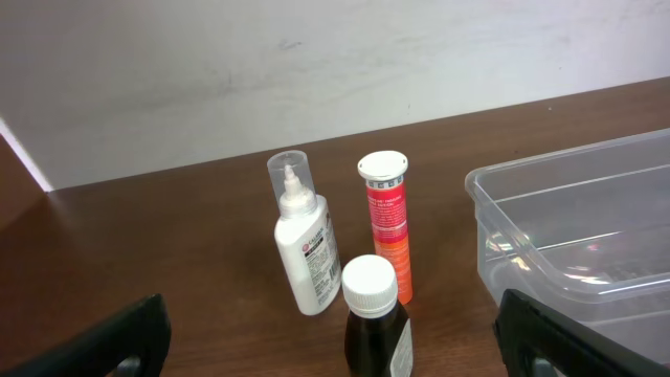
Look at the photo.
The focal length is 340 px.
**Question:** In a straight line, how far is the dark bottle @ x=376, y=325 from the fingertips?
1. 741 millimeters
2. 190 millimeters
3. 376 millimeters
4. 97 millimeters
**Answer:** 4

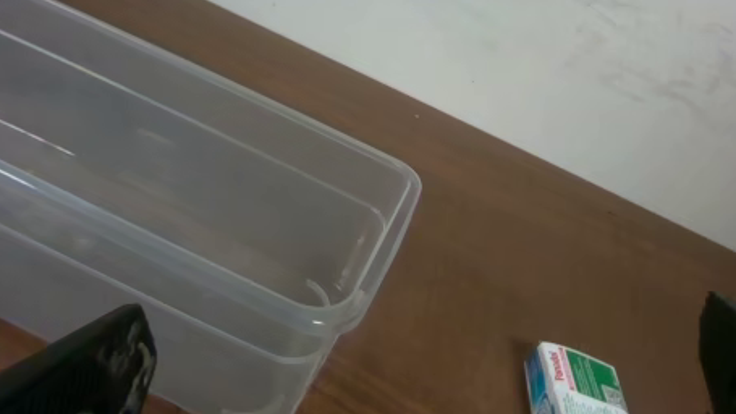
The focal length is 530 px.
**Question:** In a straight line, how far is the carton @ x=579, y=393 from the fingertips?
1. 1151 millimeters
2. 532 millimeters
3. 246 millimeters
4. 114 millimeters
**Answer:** 3

